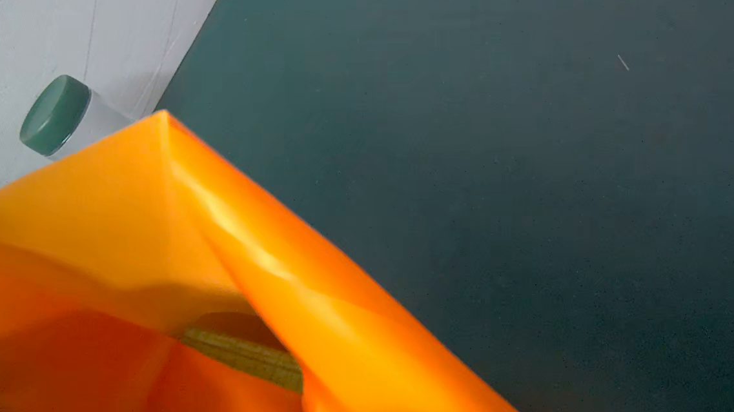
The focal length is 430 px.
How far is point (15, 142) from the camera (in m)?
0.521
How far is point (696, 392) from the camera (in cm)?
18.3
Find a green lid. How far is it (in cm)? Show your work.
Pixel: (54, 116)
Edge pixels: (32, 149), (78, 80)
Apparent span = √((78 − 32)² + (149 − 80)²) = 83 px
Physical span ≈ 8.0 cm
Depth = focal length × physical span / apparent span = 430 × 8.0 / 83 = 41.4 cm
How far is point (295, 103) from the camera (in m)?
0.425
